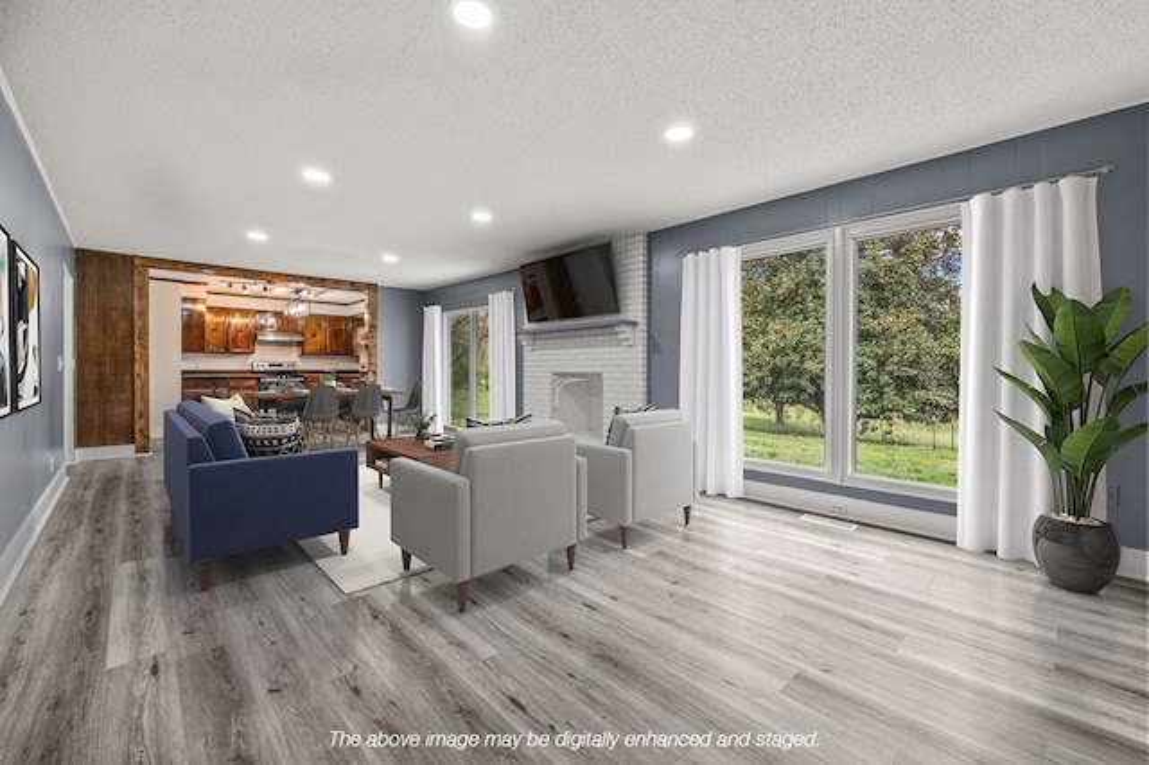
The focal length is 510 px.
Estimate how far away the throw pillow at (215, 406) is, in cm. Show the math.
Endpoints: (200, 397), (233, 413)
True size ≈ 33.8 cm
Apparent size = sqrt((233 - 200)^2 + (413 - 397)^2) = 37 px
Depth = focal length * true size / apparent size = 510 * 33.8 / 37 = 465.9 cm
